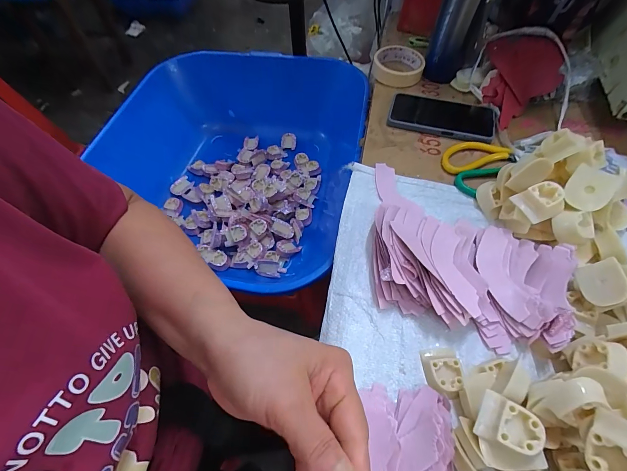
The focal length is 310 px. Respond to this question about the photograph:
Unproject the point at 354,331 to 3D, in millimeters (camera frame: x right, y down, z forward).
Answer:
(45, 104, 334)

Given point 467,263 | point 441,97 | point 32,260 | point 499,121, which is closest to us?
point 32,260

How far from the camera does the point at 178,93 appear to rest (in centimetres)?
77.9

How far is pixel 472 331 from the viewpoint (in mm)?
329

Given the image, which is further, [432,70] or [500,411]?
[432,70]

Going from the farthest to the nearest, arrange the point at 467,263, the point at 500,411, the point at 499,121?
the point at 499,121, the point at 467,263, the point at 500,411

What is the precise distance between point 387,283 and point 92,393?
10.33 inches

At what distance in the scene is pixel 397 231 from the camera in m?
0.353

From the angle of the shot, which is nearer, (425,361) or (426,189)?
(425,361)

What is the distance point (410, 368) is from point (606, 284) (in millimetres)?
203

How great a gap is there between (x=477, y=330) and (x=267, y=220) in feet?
1.455

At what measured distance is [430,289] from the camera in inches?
12.39

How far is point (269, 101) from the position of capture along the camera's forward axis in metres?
0.918

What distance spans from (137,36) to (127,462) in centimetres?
242.7

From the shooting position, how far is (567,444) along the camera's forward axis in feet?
0.838

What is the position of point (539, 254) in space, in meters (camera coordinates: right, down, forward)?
(0.257, 0.022, 0.351)

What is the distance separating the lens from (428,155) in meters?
0.468

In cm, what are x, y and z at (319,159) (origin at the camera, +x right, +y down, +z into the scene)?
(1.7, -20.7, 83.8)

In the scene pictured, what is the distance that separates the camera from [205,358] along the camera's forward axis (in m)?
0.195

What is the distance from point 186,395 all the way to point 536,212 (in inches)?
16.69

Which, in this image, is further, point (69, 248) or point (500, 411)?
point (500, 411)

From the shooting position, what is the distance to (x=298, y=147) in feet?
2.755

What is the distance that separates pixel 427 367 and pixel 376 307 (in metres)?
0.076
